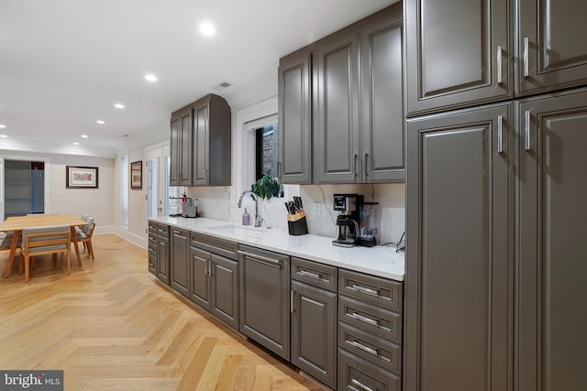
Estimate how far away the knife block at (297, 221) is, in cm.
257.4
